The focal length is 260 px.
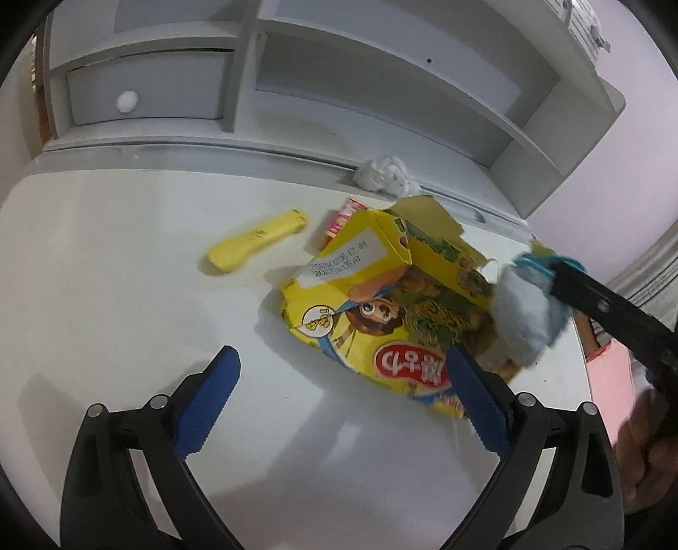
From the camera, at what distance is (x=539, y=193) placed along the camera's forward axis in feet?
1.134

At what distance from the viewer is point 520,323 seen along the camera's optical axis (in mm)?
97

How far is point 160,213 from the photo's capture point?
150mm

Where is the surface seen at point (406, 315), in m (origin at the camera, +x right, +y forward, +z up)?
(0.037, 0.140, -0.022)

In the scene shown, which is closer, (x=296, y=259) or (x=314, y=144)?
(x=296, y=259)

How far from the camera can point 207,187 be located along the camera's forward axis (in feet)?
0.575

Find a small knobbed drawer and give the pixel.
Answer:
[144,90]

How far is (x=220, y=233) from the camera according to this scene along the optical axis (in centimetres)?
16.0

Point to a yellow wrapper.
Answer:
[253, 245]

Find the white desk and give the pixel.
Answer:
[106,297]

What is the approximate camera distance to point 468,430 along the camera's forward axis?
0.147 meters

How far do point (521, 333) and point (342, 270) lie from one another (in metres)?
0.096

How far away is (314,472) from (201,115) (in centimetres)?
31.5

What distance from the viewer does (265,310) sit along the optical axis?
0.478 ft

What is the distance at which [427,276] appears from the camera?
13.7 centimetres

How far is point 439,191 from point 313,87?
232 millimetres

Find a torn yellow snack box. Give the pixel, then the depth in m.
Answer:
(380, 305), 0.143 m

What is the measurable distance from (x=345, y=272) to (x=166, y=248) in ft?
0.379

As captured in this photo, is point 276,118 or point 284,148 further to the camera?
point 276,118

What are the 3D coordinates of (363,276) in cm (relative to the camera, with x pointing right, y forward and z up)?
(1.2, 13.5, -0.1)

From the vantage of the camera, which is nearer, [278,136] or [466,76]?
[278,136]
